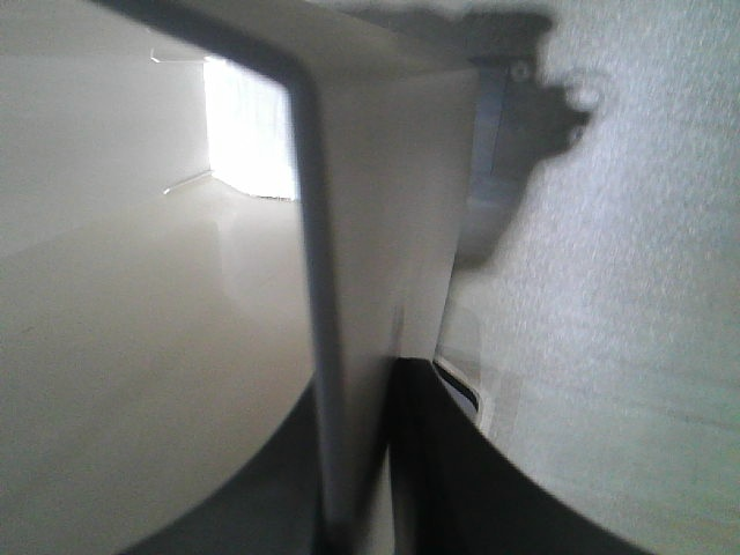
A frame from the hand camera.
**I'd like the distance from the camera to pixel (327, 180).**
7.5 cm

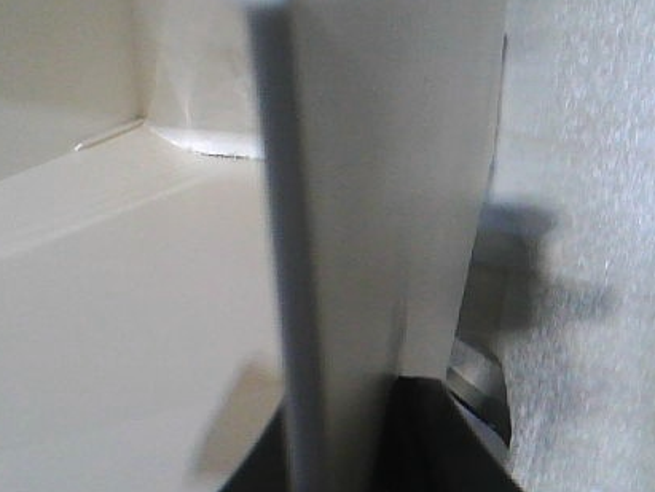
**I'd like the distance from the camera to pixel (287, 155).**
6.4 cm

